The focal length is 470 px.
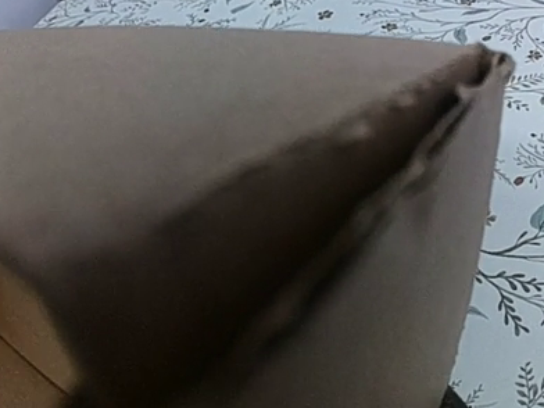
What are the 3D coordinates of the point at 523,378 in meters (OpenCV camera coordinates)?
(0.126, 0.092, 0.208)

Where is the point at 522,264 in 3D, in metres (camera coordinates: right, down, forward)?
(0.143, 0.037, 0.245)

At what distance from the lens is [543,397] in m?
0.199

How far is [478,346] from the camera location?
22.6 cm

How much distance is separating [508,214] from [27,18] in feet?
2.625

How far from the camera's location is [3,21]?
2.193 ft

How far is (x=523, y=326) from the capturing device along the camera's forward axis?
8.82 inches

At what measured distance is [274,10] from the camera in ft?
1.587

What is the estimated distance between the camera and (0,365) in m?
0.239

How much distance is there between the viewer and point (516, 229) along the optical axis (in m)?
0.259

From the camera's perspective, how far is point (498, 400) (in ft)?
0.676

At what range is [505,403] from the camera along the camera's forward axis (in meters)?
0.204

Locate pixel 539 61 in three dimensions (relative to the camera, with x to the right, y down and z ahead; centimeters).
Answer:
(22.2, -11.7, 33.8)
